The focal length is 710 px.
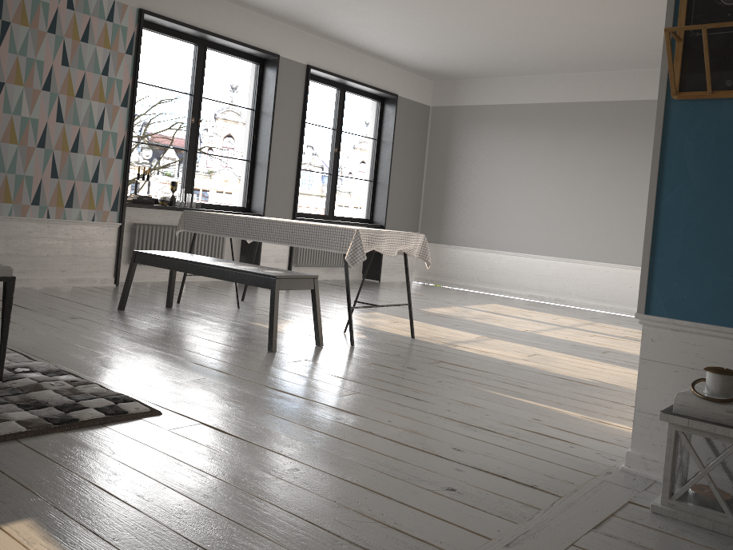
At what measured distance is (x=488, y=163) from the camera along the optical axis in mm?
9816

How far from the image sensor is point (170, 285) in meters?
5.59

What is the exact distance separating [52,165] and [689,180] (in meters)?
5.27

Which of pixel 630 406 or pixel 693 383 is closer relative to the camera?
pixel 693 383

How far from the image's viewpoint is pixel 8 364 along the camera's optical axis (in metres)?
3.30

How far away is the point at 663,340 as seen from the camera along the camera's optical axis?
265 centimetres

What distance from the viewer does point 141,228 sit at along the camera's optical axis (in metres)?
7.04

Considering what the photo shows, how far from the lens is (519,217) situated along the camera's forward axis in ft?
31.3

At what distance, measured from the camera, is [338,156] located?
30.3ft

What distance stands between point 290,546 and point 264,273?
2.70 metres

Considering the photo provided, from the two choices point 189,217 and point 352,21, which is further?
point 352,21

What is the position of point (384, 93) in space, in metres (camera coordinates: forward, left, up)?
(9.45, -0.25, 2.47)

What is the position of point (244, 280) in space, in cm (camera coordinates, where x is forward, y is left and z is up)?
(450, 77, -3)

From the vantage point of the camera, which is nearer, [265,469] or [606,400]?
[265,469]

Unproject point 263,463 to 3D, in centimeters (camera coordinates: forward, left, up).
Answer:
(243, 35, -63)

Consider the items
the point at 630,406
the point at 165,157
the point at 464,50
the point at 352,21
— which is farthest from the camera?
the point at 165,157

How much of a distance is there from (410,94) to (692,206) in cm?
778

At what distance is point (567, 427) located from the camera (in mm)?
3264

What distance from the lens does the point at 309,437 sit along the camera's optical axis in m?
2.76

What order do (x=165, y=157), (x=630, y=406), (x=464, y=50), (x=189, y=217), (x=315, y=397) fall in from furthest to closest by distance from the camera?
(x=165, y=157) → (x=464, y=50) → (x=189, y=217) → (x=630, y=406) → (x=315, y=397)

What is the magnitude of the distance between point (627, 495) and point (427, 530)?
84 cm

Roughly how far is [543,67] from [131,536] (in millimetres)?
8286

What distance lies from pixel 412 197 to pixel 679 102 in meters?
7.76
